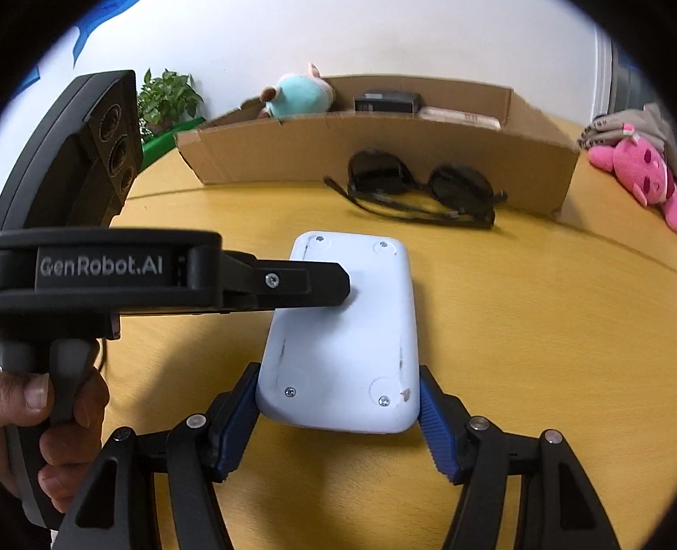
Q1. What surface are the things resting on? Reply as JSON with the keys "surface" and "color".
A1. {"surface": "table", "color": "yellow-brown"}

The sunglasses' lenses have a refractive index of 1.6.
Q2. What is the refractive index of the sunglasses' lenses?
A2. It is 1.6.

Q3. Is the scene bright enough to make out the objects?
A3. Yes, the scene is brightly lit and the objects are easy to make out.

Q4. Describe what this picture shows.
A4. A gripper holds a white rounded rectangular object above a table, with a hand-held black device at the left and sunglasses, a cardboard box, soft toys and a green plant behind.

Q5. how far away is the spot at pixel (159, 225) from the point at (459, 116)
Answer in cm.
A5. 51.9 centimeters.

